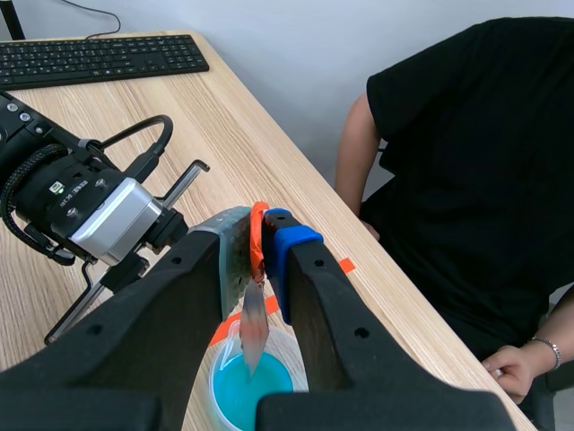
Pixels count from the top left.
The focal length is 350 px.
distance from pixel <264, 125> to pixel <60, 90> (cm)? Leave out the unit.
Answer:
34.9
Give the pixel coordinates of a keyboard.
Answer:
<100, 58>
Taking depth into account, what's the distance between pixel <22, 303> and pixel <467, 136> (cm)? Leave out the unit.
Answer:
65.4
